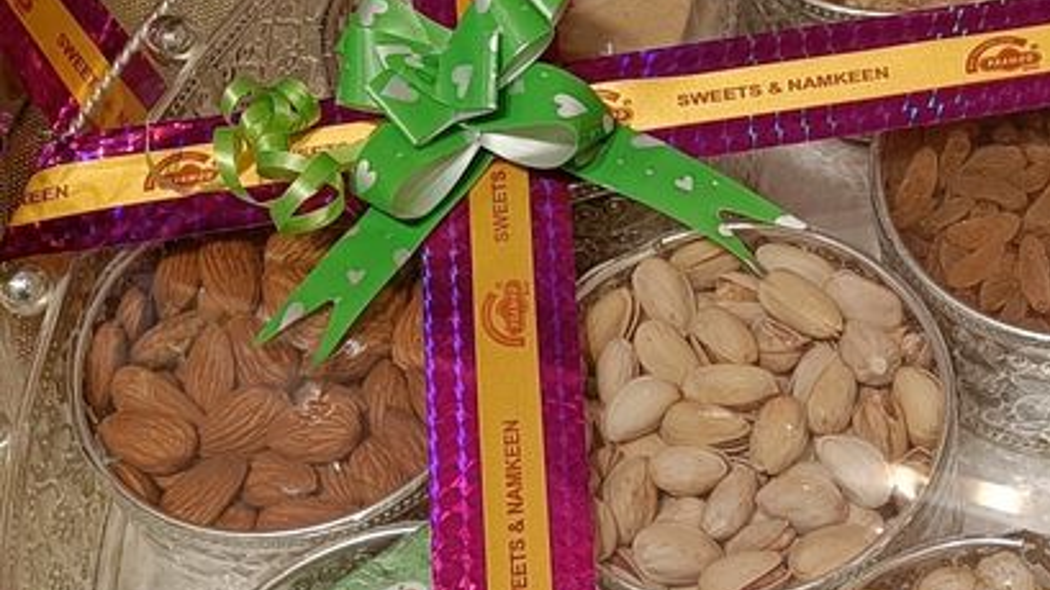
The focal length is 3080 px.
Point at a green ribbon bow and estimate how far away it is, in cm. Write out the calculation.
Pixel: (447, 134)
Endpoints: (219, 168), (763, 196)
Size in pixels = √((763 − 219)² + (196 − 168)²) = 545 px
Physical size ≈ 12.1 cm
Distance from the camera = focal length × physical size / size in pixels = 3080 × 12.1 / 545 = 68.4 cm
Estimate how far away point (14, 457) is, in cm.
70.3
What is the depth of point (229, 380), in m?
0.700
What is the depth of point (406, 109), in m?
0.682
